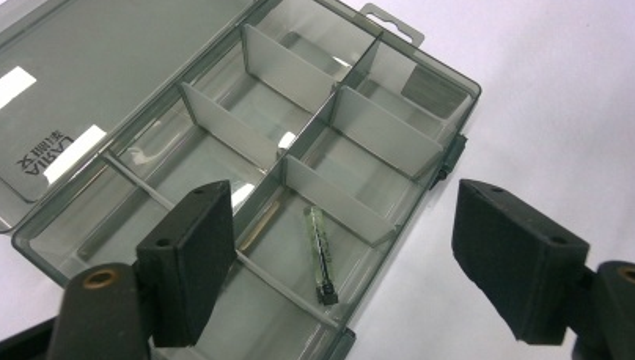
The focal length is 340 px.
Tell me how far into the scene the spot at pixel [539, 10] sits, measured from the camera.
0.262 m
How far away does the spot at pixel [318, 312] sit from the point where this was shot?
0.158 m
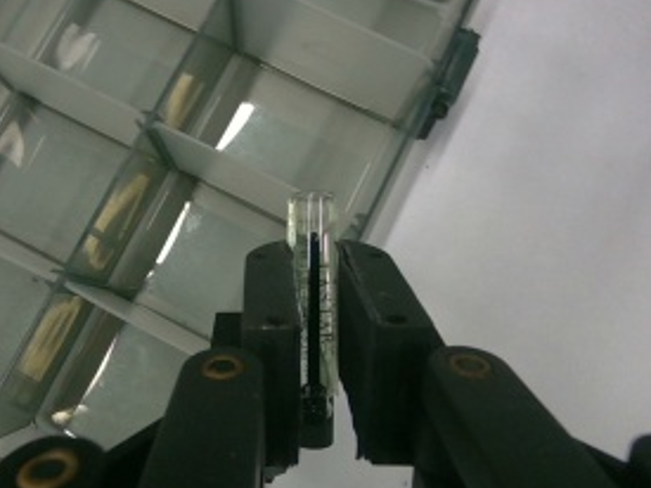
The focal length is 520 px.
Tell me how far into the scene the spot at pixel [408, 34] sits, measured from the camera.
0.186 m
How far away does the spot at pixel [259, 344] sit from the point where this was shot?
0.069 m
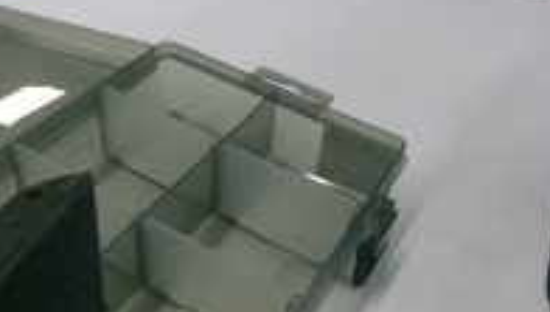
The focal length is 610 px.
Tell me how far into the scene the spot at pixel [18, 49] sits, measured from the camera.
0.339 m
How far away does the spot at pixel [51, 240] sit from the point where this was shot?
0.073 m
